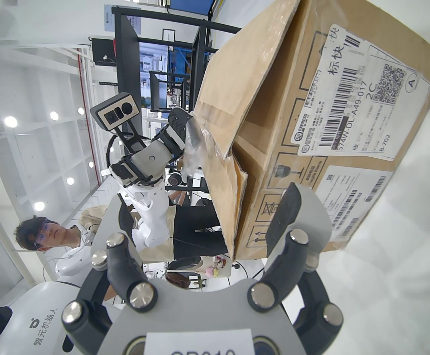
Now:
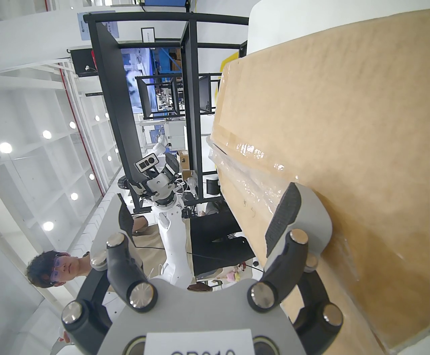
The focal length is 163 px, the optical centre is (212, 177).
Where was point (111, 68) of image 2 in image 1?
[127, 57]
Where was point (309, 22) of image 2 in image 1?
hidden
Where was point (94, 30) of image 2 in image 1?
[119, 21]
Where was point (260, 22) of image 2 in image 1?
hidden
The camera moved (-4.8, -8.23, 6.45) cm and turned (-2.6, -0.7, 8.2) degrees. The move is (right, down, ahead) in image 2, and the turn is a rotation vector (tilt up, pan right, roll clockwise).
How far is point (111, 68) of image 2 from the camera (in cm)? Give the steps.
In image 1: (127, 57)
Lens distortion: too large to triangulate
Estimated depth ≈ 61.0 cm
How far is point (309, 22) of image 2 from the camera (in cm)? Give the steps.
In image 1: hidden, so can't triangulate
Estimated depth ≈ 26.2 cm
